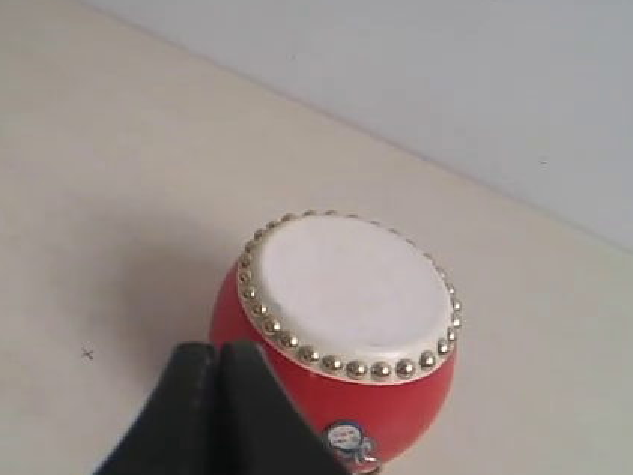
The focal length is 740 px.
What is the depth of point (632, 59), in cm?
56.2
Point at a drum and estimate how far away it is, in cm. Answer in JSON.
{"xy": [352, 311], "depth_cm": 37.9}
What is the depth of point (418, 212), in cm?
63.3
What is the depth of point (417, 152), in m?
0.70
